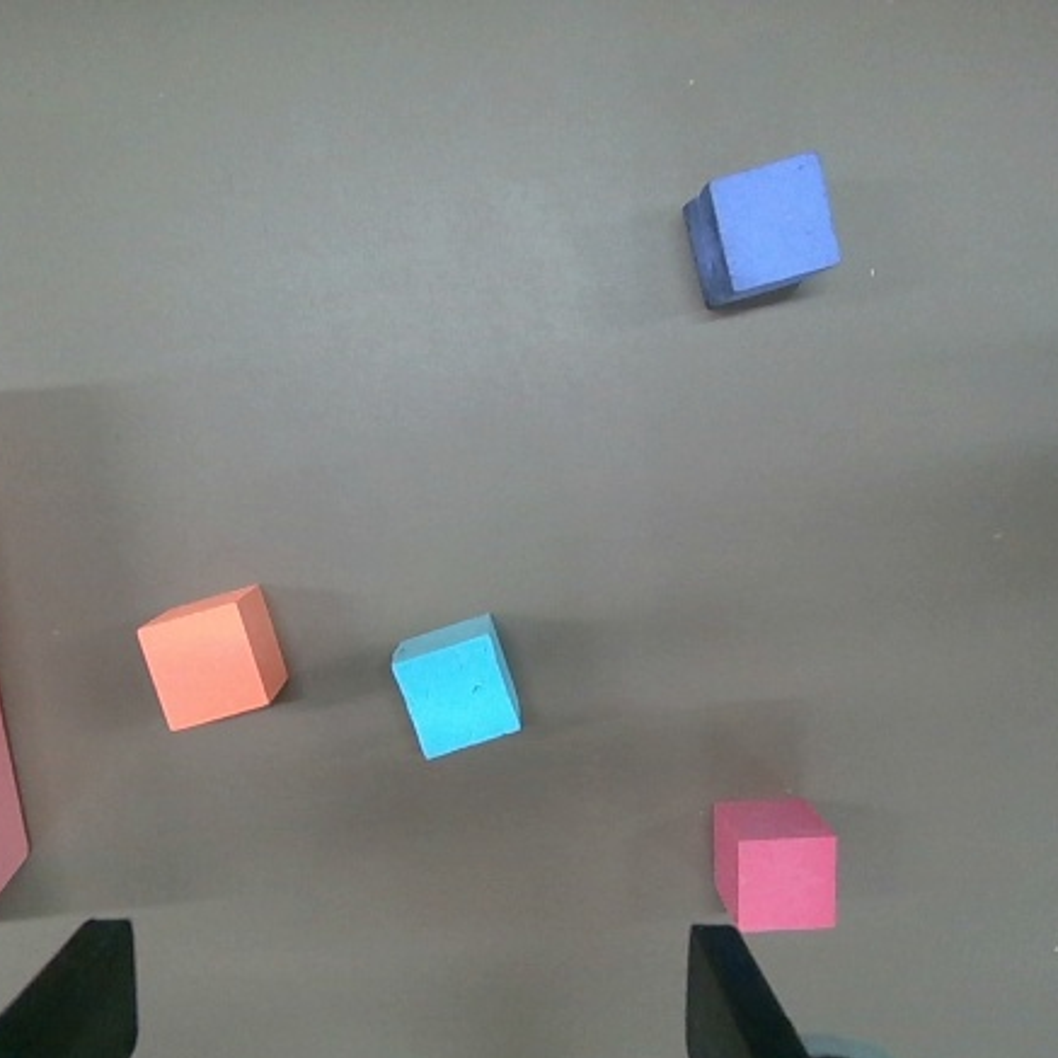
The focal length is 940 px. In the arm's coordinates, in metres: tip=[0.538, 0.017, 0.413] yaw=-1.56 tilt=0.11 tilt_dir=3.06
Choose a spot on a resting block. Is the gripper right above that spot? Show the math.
Resting block: at (761, 223)
Going straight down, the gripper lands at: (464, 561)
Gap right in the image ≈ 0.158 m
Gap up in the image ≈ 0.182 m
Image right, in the arm's axes = (cos(yaw), sin(yaw)) = (cos(-1.56), sin(-1.56)) = (0.011, -1.000)
Image up, in the arm's axes = (-sin(yaw), cos(yaw)) = (1.000, 0.011)
Move = gap right * image right + gap up * image up = 0.158 * (0.011, -1.000) + 0.182 * (1.000, 0.011) = (0.184, -0.156) m
Target = tip + move = (0.538, 0.017) + (0.184, -0.156) = (0.722, -0.139) m
Length of the move = sqrt(0.184^2 + (-0.156)^2) = 0.241 m
Lined up (within 0.02 m)? 0.241 >= 0.02, so no
